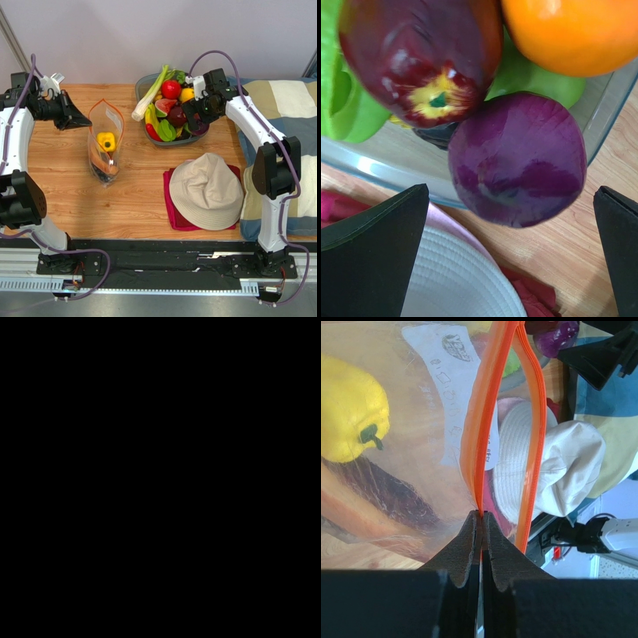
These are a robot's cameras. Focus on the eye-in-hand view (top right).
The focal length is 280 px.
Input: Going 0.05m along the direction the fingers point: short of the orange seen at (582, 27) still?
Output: no
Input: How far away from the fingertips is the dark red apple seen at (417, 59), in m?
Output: 0.077m
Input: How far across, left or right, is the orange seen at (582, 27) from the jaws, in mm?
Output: right: 32mm
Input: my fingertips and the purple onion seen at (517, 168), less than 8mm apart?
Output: no
